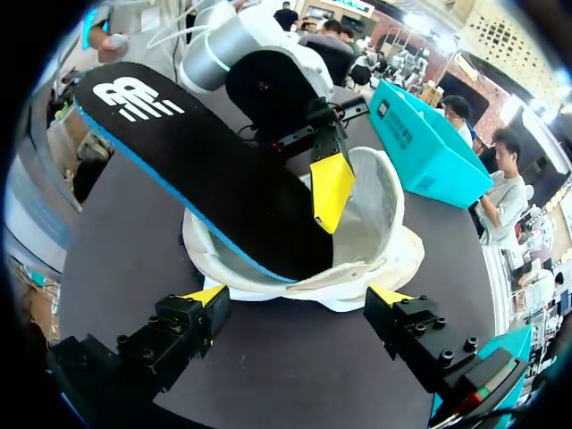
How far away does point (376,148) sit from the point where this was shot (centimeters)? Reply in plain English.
Measured from the camera, point (376,148) is 41.9 centimeters away.
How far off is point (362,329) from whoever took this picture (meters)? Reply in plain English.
The distance from the camera to point (362,329) is 0.199 meters.
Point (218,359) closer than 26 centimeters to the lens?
yep
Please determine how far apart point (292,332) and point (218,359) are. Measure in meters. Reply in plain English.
The vector from point (292,332) to point (218,359) has a length of 0.091 meters.
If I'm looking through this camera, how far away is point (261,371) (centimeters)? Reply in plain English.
Point (261,371) has a depth from the camera of 15.2 centimeters.
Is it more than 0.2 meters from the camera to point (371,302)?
nope
